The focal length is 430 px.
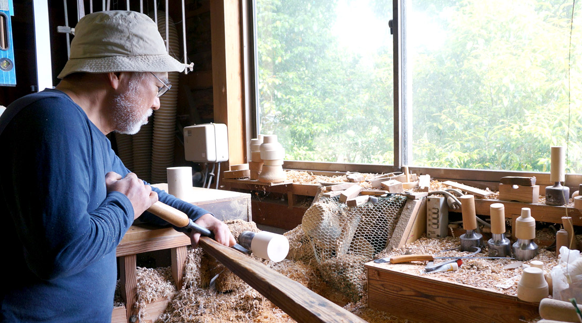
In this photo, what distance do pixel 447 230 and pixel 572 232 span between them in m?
0.58

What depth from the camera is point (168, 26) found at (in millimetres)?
3788

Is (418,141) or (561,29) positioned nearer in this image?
(561,29)

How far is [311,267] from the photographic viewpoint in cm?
227

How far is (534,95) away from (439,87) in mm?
508

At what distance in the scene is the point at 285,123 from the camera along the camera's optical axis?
3.51 meters

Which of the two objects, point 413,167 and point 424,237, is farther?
point 413,167

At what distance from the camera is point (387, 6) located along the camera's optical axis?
276 cm

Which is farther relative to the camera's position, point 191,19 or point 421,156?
point 191,19

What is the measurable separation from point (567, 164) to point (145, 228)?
79.7 inches

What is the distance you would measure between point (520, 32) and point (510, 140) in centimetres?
56

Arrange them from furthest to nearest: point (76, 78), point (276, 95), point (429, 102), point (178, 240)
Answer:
1. point (276, 95)
2. point (429, 102)
3. point (178, 240)
4. point (76, 78)

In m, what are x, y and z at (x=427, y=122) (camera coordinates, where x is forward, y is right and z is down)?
(2.62, 0.84, -0.24)

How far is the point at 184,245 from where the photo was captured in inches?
72.8

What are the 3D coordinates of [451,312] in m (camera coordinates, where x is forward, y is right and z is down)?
(1.68, 0.63, 0.59)

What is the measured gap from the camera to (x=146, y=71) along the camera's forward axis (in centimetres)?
132

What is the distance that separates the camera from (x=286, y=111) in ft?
11.5

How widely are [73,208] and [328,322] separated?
0.65m

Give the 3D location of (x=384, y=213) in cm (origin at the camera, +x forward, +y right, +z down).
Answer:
(224, 49, 27)

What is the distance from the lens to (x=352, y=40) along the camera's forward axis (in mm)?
2958

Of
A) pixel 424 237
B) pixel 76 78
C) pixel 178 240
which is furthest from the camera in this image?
pixel 424 237

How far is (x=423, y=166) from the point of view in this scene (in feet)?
8.70

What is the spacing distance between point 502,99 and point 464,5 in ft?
1.89
